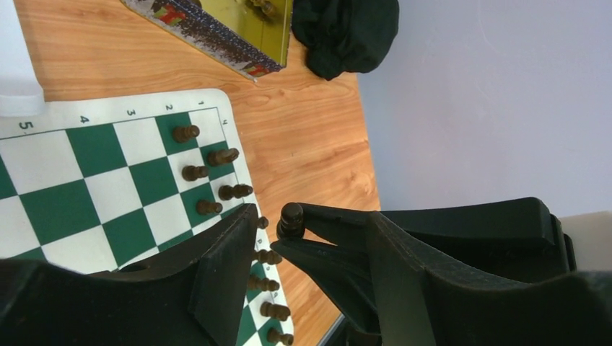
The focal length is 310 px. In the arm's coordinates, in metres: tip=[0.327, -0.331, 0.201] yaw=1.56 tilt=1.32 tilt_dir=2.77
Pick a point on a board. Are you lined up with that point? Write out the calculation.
Board: pixel (98, 198)
Spot straight below the gripper: (295, 216)
Error right in the picture ~ -0.025 m
Error up in the picture ~ 0.022 m
Picture right, in the arm's axes = (cos(yaw), sin(yaw)) = (cos(1.56), sin(1.56)) = (0.011, 1.000)
Picture up, in the arm's axes = (-sin(yaw), cos(yaw)) = (-1.000, 0.011)
Move = error right * picture right + error up * picture up = -0.025 * (0.011, 1.000) + 0.022 * (-1.000, 0.011) = (-0.022, -0.025) m
Target = tip + move = (0.327, -0.331) + (-0.022, -0.025) = (0.305, -0.356) m
Length of the move = sqrt((-0.022)**2 + (-0.025)**2) = 0.033 m
Lined up (within 0.02 m)? 0.033 >= 0.02, so no
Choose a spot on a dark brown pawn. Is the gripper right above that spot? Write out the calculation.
Dark brown pawn: pixel (183, 132)
Spot straight below the gripper: (295, 216)
Error right in the picture ~ 0.028 m (as if seen from straight overhead; perspective puts the point's pixel left of the landing spot)
Error up in the picture ~ 0.091 m
Picture right, in the arm's axes = (cos(yaw), sin(yaw)) = (cos(1.56), sin(1.56)) = (0.011, 1.000)
Picture up, in the arm's axes = (-sin(yaw), cos(yaw)) = (-1.000, 0.011)
Move = error right * picture right + error up * picture up = 0.028 * (0.011, 1.000) + 0.091 * (-1.000, 0.011) = (-0.091, 0.029) m
Target = tip + move = (0.327, -0.331) + (-0.091, 0.029) = (0.236, -0.302) m
Length of the move = sqrt((-0.091)**2 + 0.029**2) = 0.096 m
Lined up (within 0.02 m)? 0.096 >= 0.02, so no
